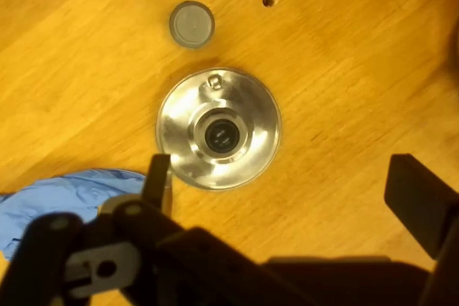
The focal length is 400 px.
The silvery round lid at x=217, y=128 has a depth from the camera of twenty-eight centimetres.
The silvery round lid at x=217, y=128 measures nine centimetres across.
